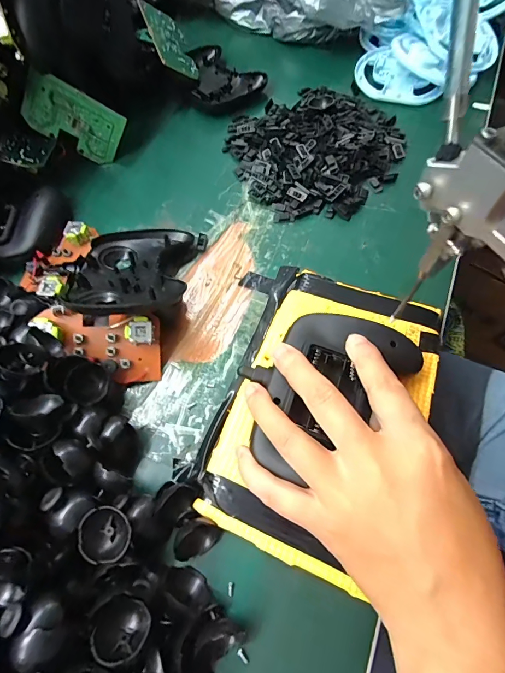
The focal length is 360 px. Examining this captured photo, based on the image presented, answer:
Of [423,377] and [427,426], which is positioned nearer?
[427,426]

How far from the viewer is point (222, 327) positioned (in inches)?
11.45

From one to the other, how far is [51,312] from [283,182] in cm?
23.8

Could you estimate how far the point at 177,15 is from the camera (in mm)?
542

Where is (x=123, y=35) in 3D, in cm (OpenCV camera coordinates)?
(-13.2, -30.7, 36.7)

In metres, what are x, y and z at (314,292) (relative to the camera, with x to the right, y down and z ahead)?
(0.049, -0.034, 0.282)

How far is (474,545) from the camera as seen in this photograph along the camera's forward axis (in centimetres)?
14.8

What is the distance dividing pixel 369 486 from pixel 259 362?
0.123 meters

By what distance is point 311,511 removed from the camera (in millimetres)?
172

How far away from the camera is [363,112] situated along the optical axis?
1.314ft

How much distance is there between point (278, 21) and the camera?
1.546 feet

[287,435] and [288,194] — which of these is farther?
[288,194]

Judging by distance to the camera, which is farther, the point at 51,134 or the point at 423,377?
the point at 51,134

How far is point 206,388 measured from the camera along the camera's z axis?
267 millimetres

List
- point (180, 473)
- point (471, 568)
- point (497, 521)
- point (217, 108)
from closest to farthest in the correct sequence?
point (471, 568) < point (180, 473) < point (497, 521) < point (217, 108)

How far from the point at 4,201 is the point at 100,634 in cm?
34.8

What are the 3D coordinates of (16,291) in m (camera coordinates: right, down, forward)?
(-0.189, -0.036, 0.288)

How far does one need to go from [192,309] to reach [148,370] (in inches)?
2.52

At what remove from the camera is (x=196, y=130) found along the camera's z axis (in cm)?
41.3

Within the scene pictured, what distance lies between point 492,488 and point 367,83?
444 mm

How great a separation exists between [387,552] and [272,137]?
0.380 metres

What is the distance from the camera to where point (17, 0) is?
28.9 centimetres

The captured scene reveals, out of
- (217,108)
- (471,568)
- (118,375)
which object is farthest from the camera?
(217,108)
